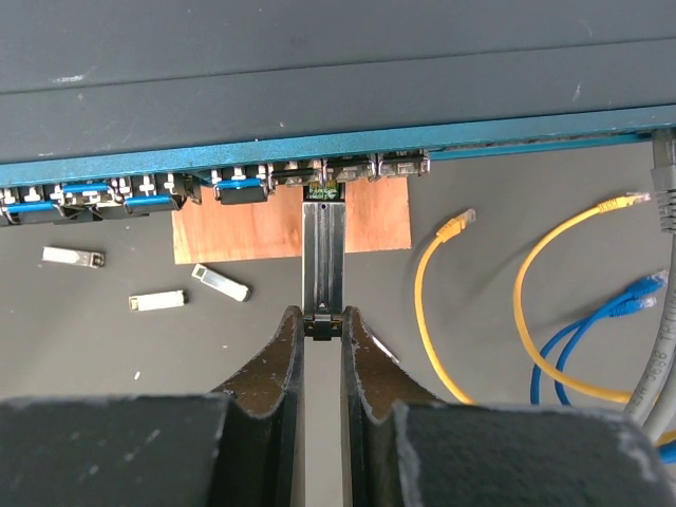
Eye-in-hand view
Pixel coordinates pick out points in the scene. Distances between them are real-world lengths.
Prompt: distance the spot at pixel 428,268 and the spot at pixel 125,117
Response: Roughly 13.1 inches.

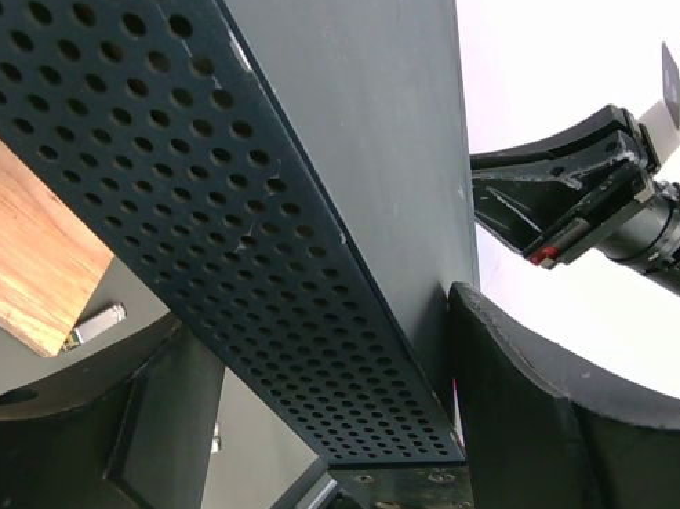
Prompt: distance the spot at pixel 50,490 and the spot at pixel 191,112
Response: Roughly 1.9 inches.

